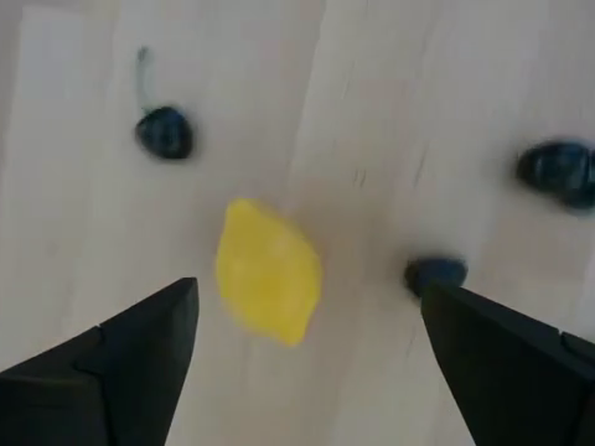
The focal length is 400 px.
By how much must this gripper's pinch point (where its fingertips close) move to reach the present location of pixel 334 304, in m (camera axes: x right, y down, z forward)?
(0.016, 0.018, 0.081)

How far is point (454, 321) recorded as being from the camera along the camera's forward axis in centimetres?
9.2

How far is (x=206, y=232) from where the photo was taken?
0.615 feet

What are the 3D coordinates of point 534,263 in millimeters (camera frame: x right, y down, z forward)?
(109, 19, 194)

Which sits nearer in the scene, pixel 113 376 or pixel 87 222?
pixel 113 376

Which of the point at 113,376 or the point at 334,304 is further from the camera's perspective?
the point at 334,304

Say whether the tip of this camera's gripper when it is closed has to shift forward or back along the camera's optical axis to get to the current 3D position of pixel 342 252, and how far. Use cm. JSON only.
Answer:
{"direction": "forward", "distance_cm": 8.1}

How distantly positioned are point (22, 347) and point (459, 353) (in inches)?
7.85

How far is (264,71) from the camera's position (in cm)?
18.5

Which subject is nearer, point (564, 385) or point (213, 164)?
point (564, 385)

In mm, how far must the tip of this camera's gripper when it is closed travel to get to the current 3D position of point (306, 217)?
83

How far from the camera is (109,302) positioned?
187 millimetres

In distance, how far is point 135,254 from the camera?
0.613 feet

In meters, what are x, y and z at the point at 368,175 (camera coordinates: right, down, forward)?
(0.033, -0.022, 0.189)

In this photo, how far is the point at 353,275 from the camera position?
0.627 ft

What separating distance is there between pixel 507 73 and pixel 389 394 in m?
0.157

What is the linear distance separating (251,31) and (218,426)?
0.620ft

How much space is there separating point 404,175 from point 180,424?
16.1 cm

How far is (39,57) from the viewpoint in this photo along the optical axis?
0.601 feet

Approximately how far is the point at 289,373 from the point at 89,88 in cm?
16.7

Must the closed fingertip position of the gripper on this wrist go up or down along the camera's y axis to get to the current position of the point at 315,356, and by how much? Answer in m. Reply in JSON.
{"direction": "down", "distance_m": 0.043}

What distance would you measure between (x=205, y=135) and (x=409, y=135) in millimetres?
95

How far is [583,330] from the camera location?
0.196 meters

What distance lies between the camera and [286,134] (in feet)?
0.614

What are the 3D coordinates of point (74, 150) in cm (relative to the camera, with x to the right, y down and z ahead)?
(-10.8, -3.5, 18.5)
